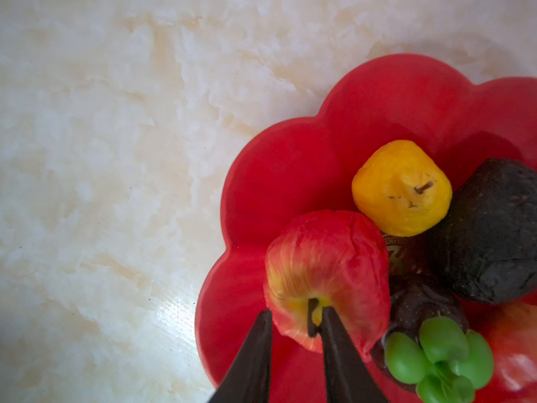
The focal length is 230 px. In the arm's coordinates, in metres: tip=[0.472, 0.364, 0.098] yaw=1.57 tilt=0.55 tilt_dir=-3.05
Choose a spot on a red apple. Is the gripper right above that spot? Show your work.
Red apple: at (328, 265)
Going straight down, the gripper lands at: (299, 313)
Gap right in the picture ≈ 0.014 m
Gap up in the picture ≈ 0.022 m
Picture right, in the arm's axes = (cos(yaw), sin(yaw)) = (cos(1.57), sin(1.57)) = (0.001, 1.000)
Picture up, in the arm's axes = (-sin(yaw), cos(yaw)) = (-1.000, 0.001)
Move = gap right * picture right + gap up * picture up = 0.014 * (0.001, 1.000) + 0.022 * (-1.000, 0.001) = (-0.022, 0.014) m
New position = tip + move = (0.472, 0.364) + (-0.022, 0.014) = (0.450, 0.378) m
Distance to move = sqrt((-0.022)^2 + 0.014^2) = 0.026 m
Lined up (within 0.02 m)? 0.026 >= 0.02, so no
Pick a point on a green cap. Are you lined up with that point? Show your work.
Green cap: at (436, 352)
Going straight down, the gripper lands at: (299, 313)
Gap right in the picture ≈ 0.065 m
Gap up in the picture ≈ -0.018 m
Picture right, in the arm's axes = (cos(yaw), sin(yaw)) = (cos(1.57), sin(1.57)) = (0.001, 1.000)
Picture up, in the arm's axes = (-sin(yaw), cos(yaw)) = (-1.000, 0.001)
Move = gap right * picture right + gap up * picture up = 0.065 * (0.001, 1.000) + (-0.018) * (-1.000, 0.001) = (0.018, 0.065) m
New position = tip + move = (0.472, 0.364) + (0.018, 0.065) = (0.490, 0.429) m
Distance to move = sqrt(0.018^2 + 0.065^2) = 0.067 m
Lined up (within 0.02 m)? 0.067 >= 0.02, so no
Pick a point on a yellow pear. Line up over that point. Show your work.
Yellow pear: at (400, 188)
Going straight down, the gripper lands at: (299, 313)
Gap right in the picture ≈ 0.054 m
Gap up in the picture ≈ 0.056 m
Picture right, in the arm's axes = (cos(yaw), sin(yaw)) = (cos(1.57), sin(1.57)) = (0.001, 1.000)
Picture up, in the arm's axes = (-sin(yaw), cos(yaw)) = (-1.000, 0.001)
Move = gap right * picture right + gap up * picture up = 0.054 * (0.001, 1.000) + 0.056 * (-1.000, 0.001) = (-0.056, 0.054) m
New position = tip + move = (0.472, 0.364) + (-0.056, 0.054) = (0.416, 0.418) m
Distance to move = sqrt((-0.056)^2 + 0.054^2) = 0.078 m
Lined up already (within 0.02 m)? 0.078 >= 0.02, so no
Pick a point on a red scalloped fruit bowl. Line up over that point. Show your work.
Red scalloped fruit bowl: at (400, 87)
Going straight down, the gripper lands at: (299, 313)
Gap right in the picture ≈ 0.057 m
Gap up in the picture ≈ 0.110 m
Picture right, in the arm's axes = (cos(yaw), sin(yaw)) = (cos(1.57), sin(1.57)) = (0.001, 1.000)
Picture up, in the arm's axes = (-sin(yaw), cos(yaw)) = (-1.000, 0.001)
Move = gap right * picture right + gap up * picture up = 0.057 * (0.001, 1.000) + 0.110 * (-1.000, 0.001) = (-0.110, 0.057) m
New position = tip + move = (0.472, 0.364) + (-0.110, 0.057) = (0.362, 0.421) m
Distance to move = sqrt((-0.110)^2 + 0.057^2) = 0.124 m
Lined up already (within 0.02 m)? 0.124 >= 0.02, so no
